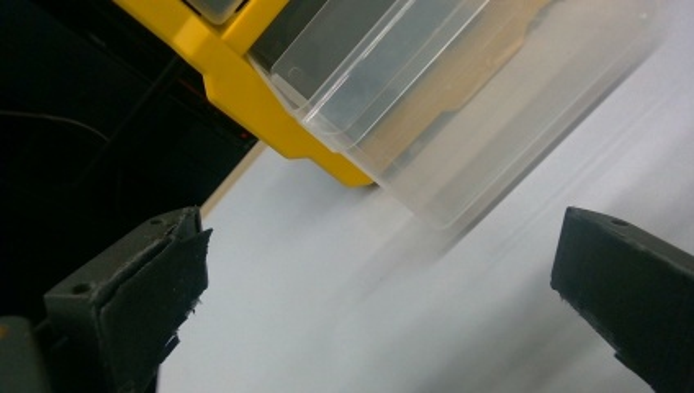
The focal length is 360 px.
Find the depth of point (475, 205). 0.172 metres.
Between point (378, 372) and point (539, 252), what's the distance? 0.088 metres.
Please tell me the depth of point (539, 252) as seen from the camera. 0.141 metres.
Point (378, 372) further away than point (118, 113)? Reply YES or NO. NO.
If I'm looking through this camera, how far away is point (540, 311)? 0.130 metres.
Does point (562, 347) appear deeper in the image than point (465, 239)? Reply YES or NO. NO.
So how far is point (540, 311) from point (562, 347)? 0.014 metres.
